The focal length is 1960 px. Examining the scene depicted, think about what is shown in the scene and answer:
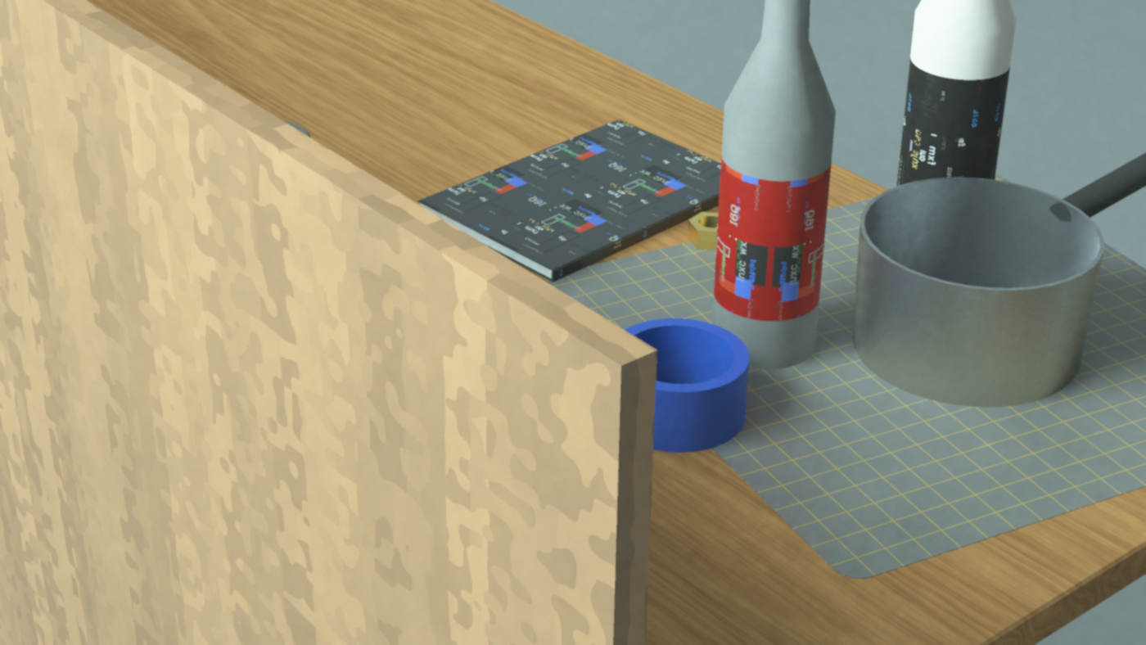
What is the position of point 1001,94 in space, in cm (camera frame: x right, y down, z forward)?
(32.7, -17.4, 149.7)

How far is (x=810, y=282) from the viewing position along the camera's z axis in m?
1.377

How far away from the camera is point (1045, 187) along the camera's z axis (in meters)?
3.063

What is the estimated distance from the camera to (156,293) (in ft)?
3.816

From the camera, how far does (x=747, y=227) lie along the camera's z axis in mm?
1349

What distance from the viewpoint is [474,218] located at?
157.3cm

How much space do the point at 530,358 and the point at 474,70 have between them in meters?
1.026

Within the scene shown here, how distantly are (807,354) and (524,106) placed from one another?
1.589 feet

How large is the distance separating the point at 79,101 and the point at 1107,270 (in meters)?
0.807

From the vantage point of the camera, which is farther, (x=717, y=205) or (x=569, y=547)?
(x=717, y=205)

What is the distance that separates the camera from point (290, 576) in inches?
45.03

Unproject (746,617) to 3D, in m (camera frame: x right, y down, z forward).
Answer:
(0.103, 0.175, 1.162)

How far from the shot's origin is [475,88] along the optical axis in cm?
182.0

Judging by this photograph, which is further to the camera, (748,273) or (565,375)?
(748,273)

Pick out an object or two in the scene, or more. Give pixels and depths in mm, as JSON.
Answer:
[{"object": "nut", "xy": [703, 231], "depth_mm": 1545}, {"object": "book", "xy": [582, 198], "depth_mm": 1605}]

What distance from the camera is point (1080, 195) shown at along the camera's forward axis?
4.688 ft

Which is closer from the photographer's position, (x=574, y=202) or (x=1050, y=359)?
(x=1050, y=359)

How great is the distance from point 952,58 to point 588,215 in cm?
31.4
